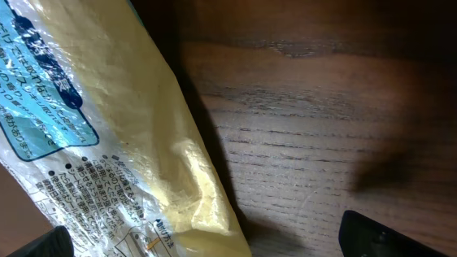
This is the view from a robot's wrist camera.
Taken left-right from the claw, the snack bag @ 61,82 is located 0.039 m left.
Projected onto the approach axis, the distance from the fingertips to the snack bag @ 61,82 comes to 0.005 m.
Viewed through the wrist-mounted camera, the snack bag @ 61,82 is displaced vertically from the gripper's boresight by 0.056 m up.
